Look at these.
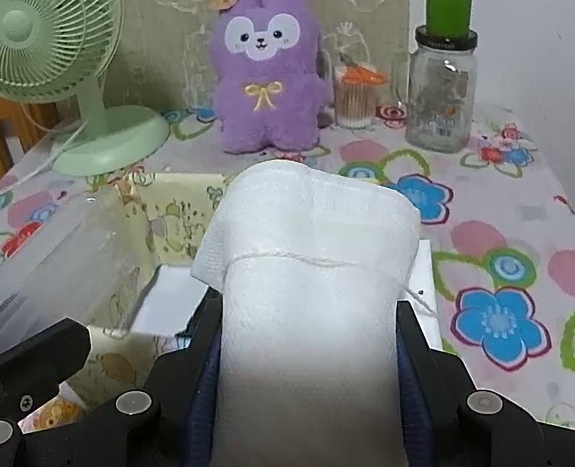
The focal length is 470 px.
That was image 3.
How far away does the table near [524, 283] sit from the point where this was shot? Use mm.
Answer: About 355 millimetres.
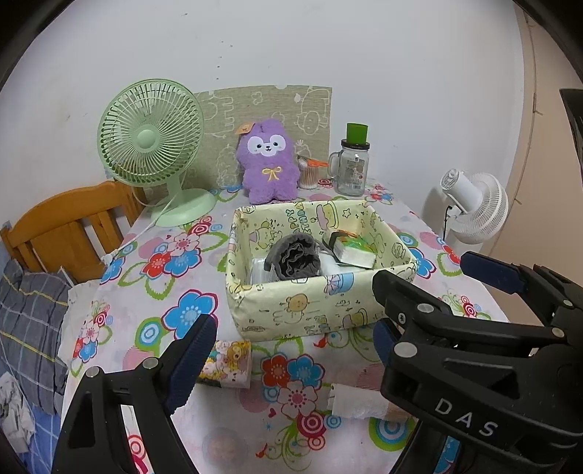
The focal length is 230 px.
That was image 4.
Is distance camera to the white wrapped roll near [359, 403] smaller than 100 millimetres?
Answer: No.
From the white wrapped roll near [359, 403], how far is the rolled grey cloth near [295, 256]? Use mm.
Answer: About 180 millimetres.
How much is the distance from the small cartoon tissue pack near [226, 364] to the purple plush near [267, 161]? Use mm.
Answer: About 427 millimetres.
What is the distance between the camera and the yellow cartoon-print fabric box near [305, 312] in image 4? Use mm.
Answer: About 207 millimetres.
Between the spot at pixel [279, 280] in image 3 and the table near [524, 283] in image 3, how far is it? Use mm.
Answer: About 319 millimetres.
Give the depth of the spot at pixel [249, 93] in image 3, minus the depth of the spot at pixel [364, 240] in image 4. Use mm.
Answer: 201 millimetres.
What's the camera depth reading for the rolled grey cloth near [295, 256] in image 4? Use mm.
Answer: About 270 millimetres.
